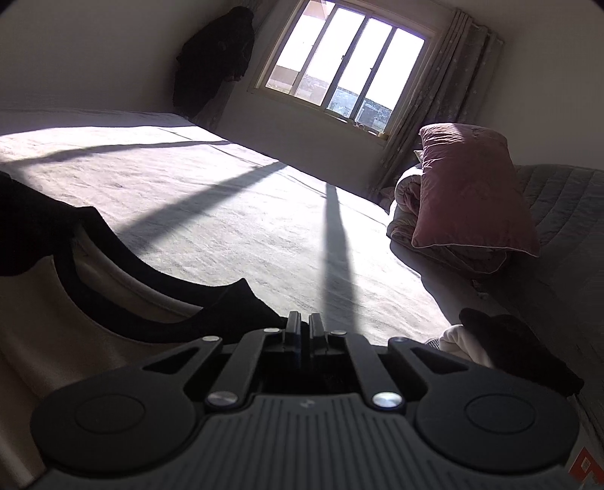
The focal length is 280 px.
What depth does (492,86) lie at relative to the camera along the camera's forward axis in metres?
1.882

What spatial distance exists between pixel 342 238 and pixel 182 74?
7.509 feet

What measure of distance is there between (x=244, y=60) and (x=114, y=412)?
2.833m

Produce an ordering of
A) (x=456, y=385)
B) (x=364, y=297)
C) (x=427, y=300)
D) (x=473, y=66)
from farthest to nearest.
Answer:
(x=473, y=66)
(x=427, y=300)
(x=364, y=297)
(x=456, y=385)

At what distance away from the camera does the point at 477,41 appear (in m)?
1.737

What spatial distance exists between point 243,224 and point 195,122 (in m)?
2.313

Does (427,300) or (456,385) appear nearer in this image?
(456,385)

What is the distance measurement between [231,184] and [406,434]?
0.752 m

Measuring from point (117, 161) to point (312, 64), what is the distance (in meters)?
2.526

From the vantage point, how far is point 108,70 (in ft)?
4.308

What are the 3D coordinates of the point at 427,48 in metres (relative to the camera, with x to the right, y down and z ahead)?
(1.208, -2.001, 2.051)

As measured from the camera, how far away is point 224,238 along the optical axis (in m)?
0.436

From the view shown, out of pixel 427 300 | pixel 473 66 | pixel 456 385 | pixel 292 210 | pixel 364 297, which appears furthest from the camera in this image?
pixel 473 66

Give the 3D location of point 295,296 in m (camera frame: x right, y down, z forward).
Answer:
(-0.014, 0.061, 0.375)

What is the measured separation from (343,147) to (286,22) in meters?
1.484

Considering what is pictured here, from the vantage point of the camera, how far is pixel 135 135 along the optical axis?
819 mm

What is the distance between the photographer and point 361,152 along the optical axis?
246.3 centimetres

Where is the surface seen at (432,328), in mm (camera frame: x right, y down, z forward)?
(223, 138, 446)

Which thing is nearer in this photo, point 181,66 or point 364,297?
point 364,297

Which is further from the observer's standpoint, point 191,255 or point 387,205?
point 387,205

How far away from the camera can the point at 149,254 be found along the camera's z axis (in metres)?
0.307

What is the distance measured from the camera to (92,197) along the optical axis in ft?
1.145

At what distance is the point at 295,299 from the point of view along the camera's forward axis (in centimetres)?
36.7
